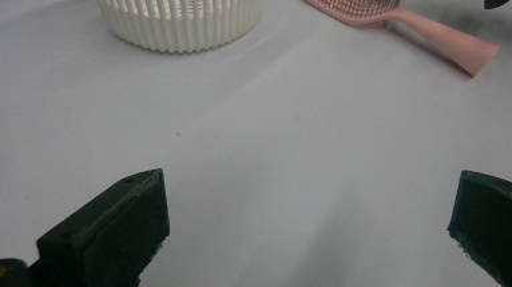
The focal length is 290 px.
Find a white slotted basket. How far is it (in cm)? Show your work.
Location: (207, 23)
Edge pixels: (110, 26), (253, 26)
Size in pixels = 253 - 110 = 143 px
Real size: about 11.8 cm
Distance from the camera = focal length * real size / size in pixels = 290 * 11.8 / 143 = 23.9 cm
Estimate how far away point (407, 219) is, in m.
0.173
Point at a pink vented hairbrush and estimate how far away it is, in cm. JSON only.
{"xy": [469, 50], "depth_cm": 26.8}
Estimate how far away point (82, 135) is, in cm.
18.1
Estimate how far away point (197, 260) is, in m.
0.144
